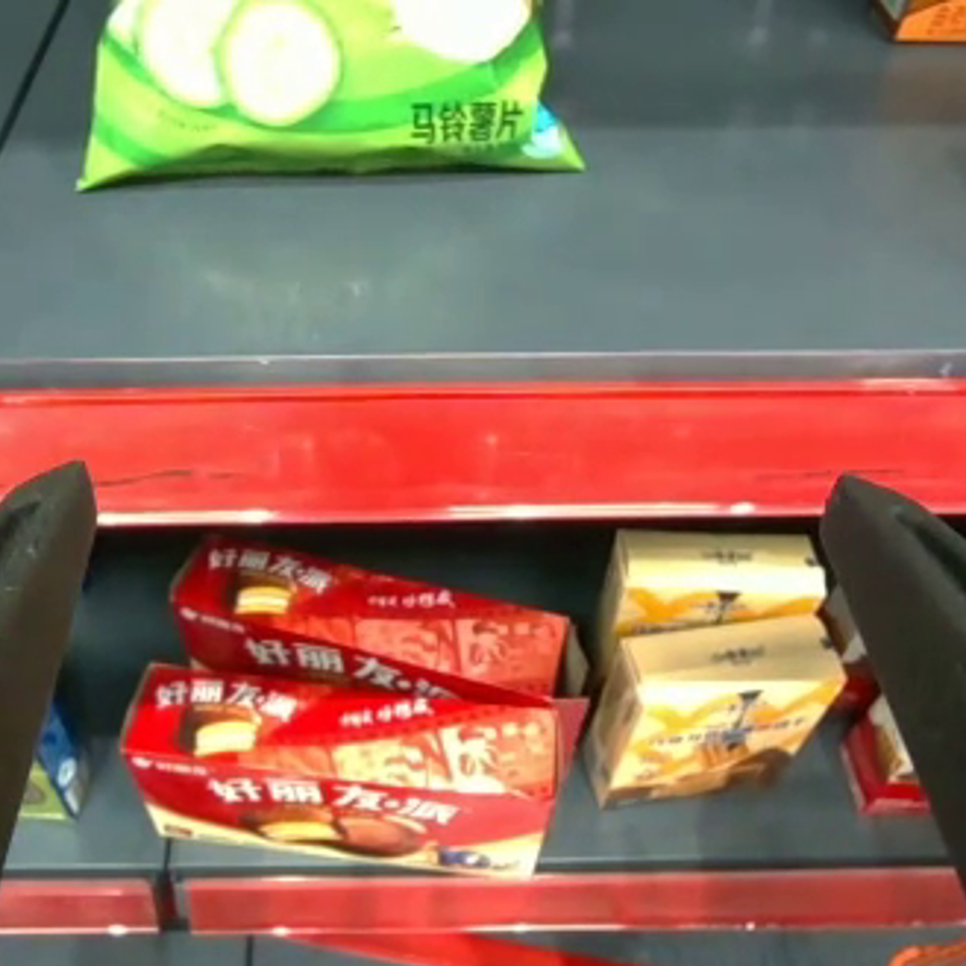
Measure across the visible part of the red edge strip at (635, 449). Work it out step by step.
True size ≈ 4.3 cm
Endpoints: (635, 385), (637, 515)
Size in pixels = √((637 − 635)² + (515 − 385)²) = 130 px
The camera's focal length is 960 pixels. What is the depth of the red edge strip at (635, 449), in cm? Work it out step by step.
Distance = focal length × true size / size in pixels = 960 × 4.3 / 130 = 31.8 cm
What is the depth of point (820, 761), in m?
0.625
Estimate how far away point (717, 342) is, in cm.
29.5
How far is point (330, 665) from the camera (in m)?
0.565
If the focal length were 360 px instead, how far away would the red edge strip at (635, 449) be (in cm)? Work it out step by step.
Distance = focal length × true size / size in pixels = 360 × 4.3 / 130 = 11.9 cm
